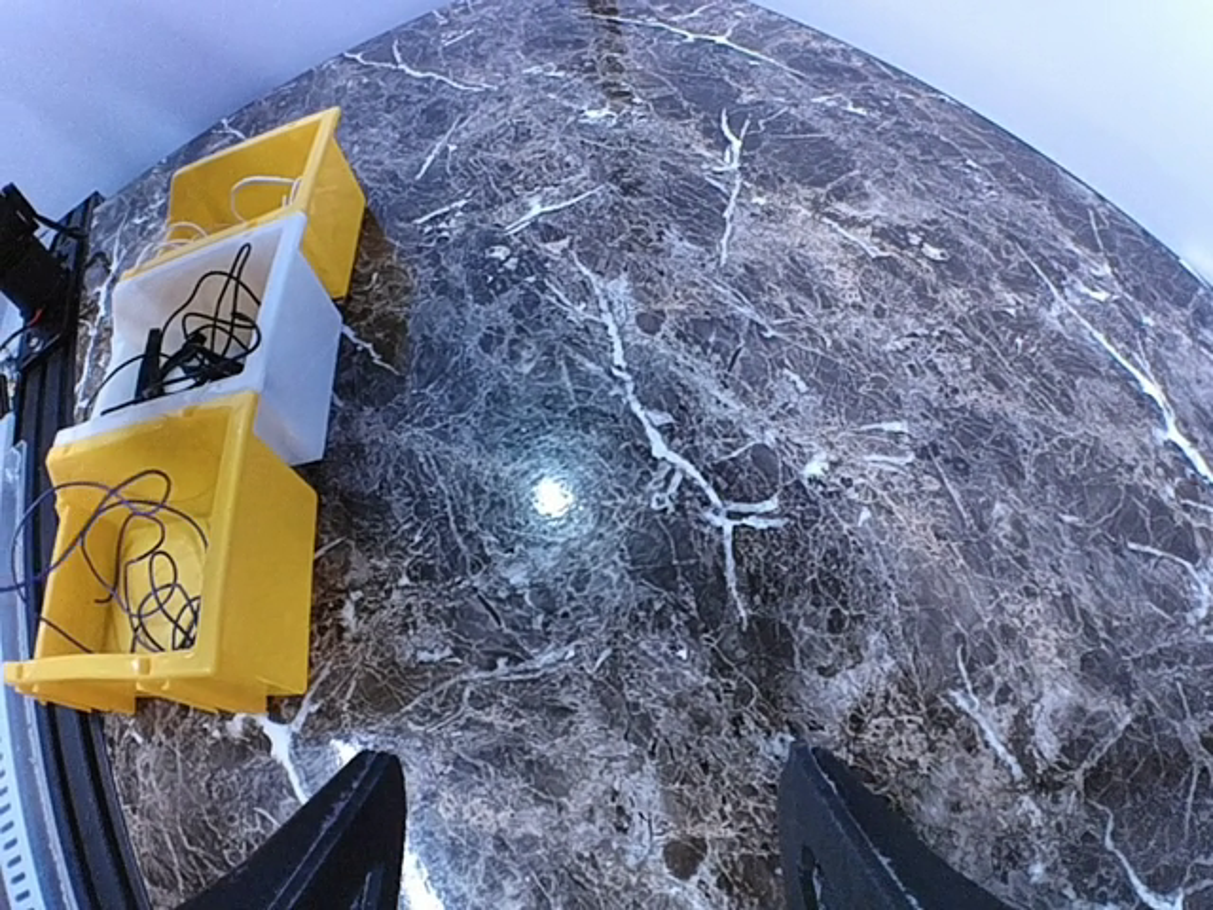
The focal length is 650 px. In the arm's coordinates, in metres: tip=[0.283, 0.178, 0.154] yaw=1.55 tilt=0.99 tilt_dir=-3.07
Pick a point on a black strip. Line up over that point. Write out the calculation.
Black strip: pixel (90, 823)
Spot straight below the gripper: (645, 798)
Error right in the image ≈ -0.285 m
Error up in the image ≈ -0.049 m
Image right, in the arm's axes = (cos(yaw), sin(yaw)) = (cos(1.55), sin(1.55)) = (0.021, 1.000)
Image up, in the arm's axes = (-sin(yaw), cos(yaw)) = (-1.000, 0.021)
Move = error right · image right + error up · image up = -0.285 · (0.021, 1.000) + (-0.049) · (-1.000, 0.021) = (0.043, -0.286) m
Target = tip + move = (0.283, 0.178) + (0.043, -0.286) = (0.326, -0.108) m
Distance to move = √(0.043² + (-0.286)²) = 0.289 m
Already lined up (within 0.02 m)? 0.289 ≥ 0.02, so no
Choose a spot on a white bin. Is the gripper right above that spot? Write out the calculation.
White bin: pixel (289, 370)
Spot straight below the gripper: (645, 798)
Error right in the image ≈ -0.160 m
Error up in the image ≈ 0.179 m
Image right, in the arm's axes = (cos(yaw), sin(yaw)) = (cos(1.55), sin(1.55)) = (0.021, 1.000)
Image up, in the arm's axes = (-sin(yaw), cos(yaw)) = (-1.000, 0.021)
Move = error right · image right + error up · image up = -0.160 · (0.021, 1.000) + 0.179 · (-1.000, 0.021) = (-0.182, -0.156) m
Target = tip + move = (0.283, 0.178) + (-0.182, -0.156) = (0.101, 0.022) m
Distance to move = √((-0.182)² + (-0.156)²) = 0.240 m
Lined up (within 0.02 m)? 0.240 ≥ 0.02, so no
